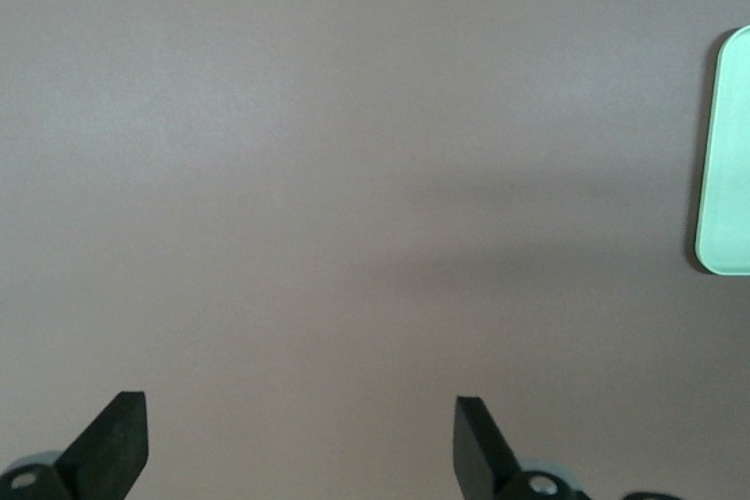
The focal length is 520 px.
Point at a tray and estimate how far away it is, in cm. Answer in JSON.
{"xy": [734, 157], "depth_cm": 56.2}
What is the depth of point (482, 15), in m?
0.544
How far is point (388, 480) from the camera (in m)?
0.628
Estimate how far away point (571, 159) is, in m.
0.567
